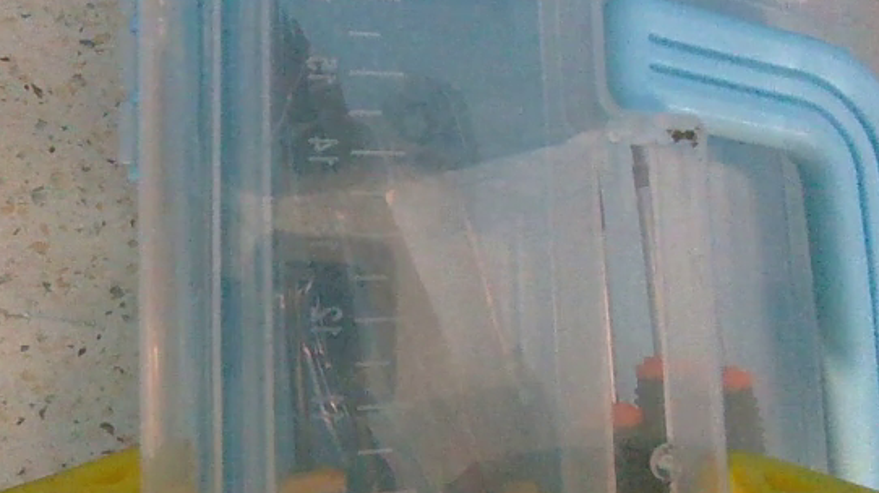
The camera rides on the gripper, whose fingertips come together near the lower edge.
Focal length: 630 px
Which way to the bent pale blue handle at (771, 88) from the tool tip, left or right? -> Right.
Determine if the end effector, advanced 4.9 cm along its pointing direction, would still be short of the bent pale blue handle at (771, 88). -> No.
In the wrist image, what vertical offset does the bent pale blue handle at (771, 88) have from the end effector's pointing axis? -> Up: 5.2 cm.
